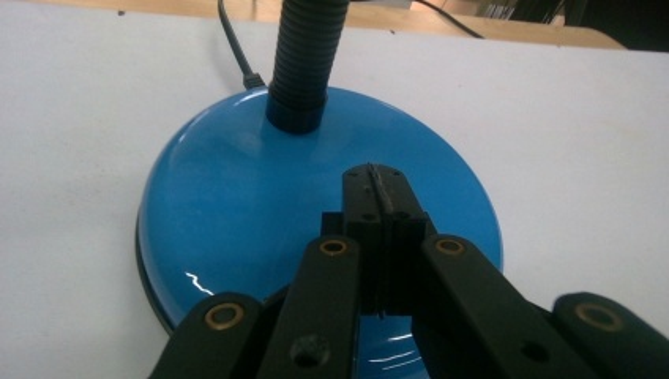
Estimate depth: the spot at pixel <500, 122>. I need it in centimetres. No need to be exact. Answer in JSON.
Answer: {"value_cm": 24}
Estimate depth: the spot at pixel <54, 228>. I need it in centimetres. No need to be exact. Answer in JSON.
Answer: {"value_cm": 12}
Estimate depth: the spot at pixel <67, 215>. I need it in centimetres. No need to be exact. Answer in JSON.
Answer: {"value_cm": 13}
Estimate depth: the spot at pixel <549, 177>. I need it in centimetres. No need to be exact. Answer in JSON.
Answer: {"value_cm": 21}
